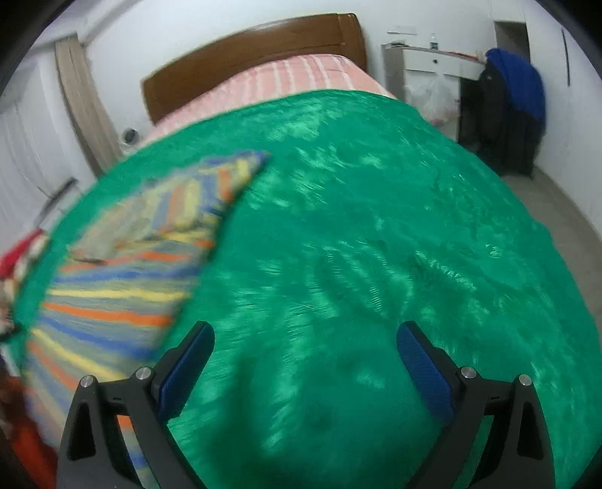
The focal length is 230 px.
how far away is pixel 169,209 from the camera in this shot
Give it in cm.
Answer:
27.3 centimetres
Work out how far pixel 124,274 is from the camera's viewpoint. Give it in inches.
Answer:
7.8 inches
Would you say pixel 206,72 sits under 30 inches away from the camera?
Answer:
no
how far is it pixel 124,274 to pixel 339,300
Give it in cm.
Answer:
22.6 centimetres
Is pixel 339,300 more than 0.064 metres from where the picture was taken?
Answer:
yes
